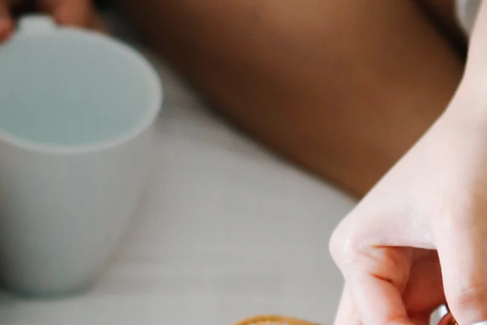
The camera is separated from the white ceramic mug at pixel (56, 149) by 68 cm.
